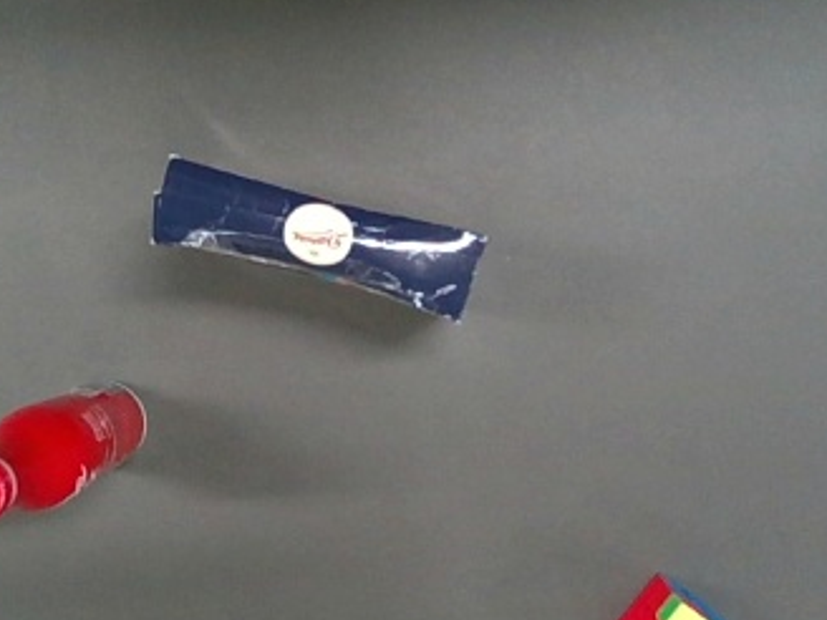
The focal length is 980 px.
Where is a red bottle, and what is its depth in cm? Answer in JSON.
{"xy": [54, 444], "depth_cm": 46.7}
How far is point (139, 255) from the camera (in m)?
0.58
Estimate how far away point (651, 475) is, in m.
0.59
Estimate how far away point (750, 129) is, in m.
0.57
